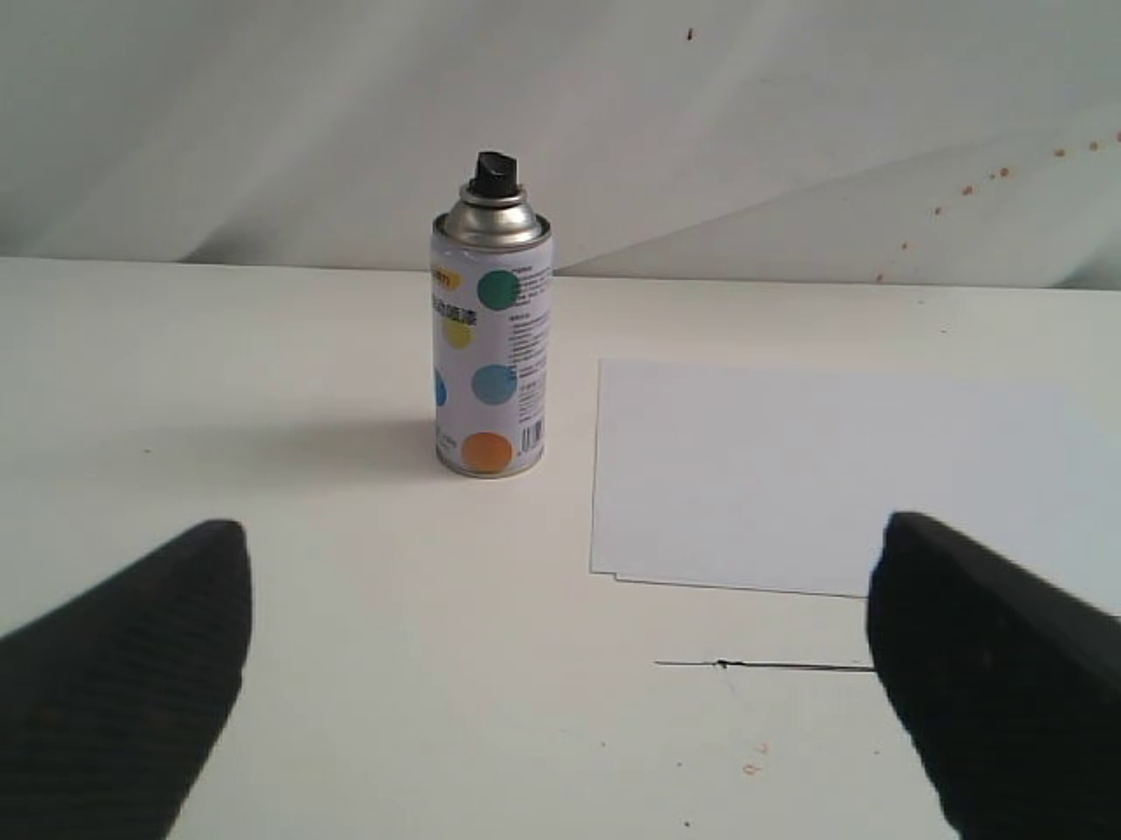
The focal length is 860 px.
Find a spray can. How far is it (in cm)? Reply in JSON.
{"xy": [493, 245], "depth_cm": 40.0}
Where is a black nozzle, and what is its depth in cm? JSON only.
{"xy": [496, 170], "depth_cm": 40.2}
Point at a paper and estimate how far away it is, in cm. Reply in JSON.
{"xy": [754, 480], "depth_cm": 47.0}
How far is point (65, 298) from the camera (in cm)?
62.8
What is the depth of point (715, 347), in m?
0.61
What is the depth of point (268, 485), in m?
0.45
